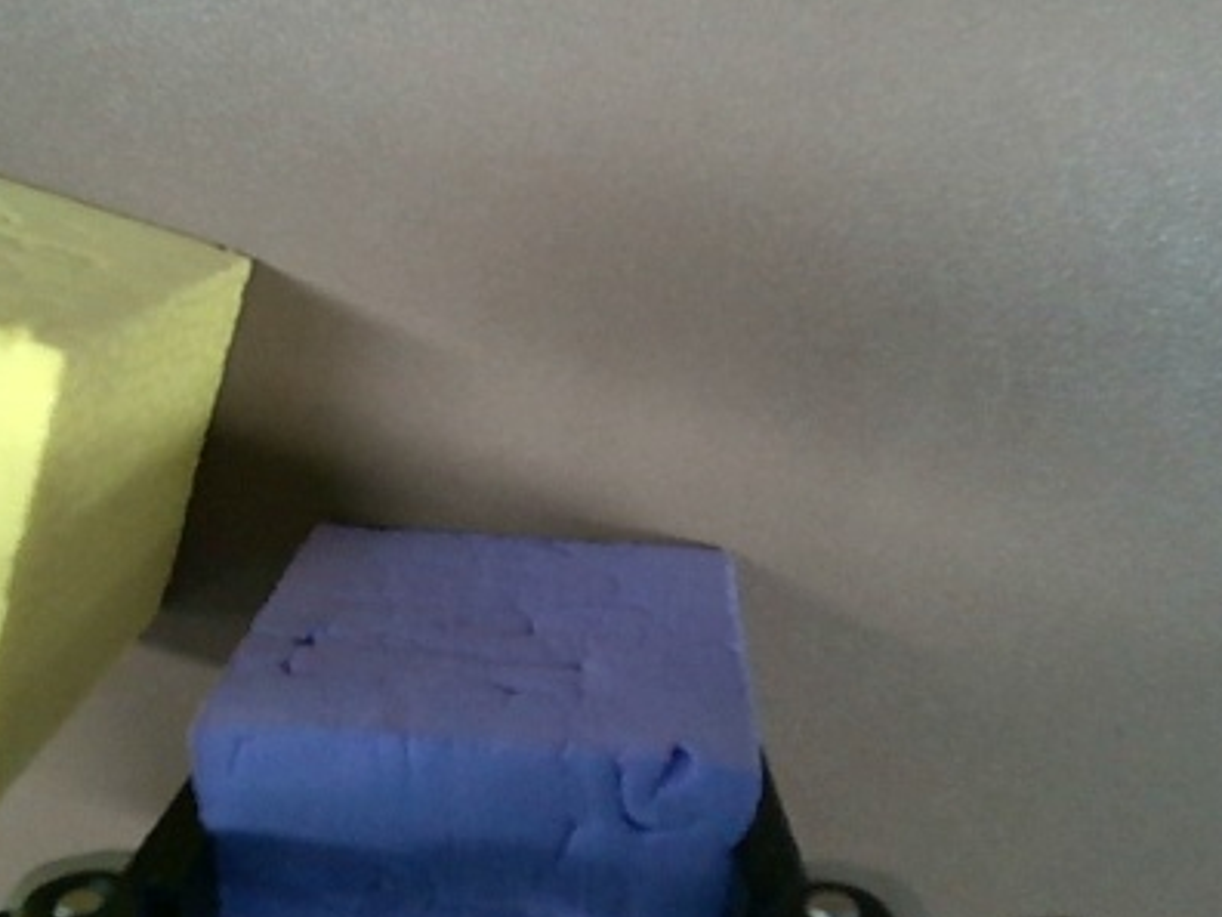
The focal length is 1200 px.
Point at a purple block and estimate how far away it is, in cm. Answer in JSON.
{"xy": [479, 745], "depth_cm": 12.6}
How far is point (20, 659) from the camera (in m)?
0.131
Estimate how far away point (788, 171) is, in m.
0.165
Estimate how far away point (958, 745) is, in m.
0.186
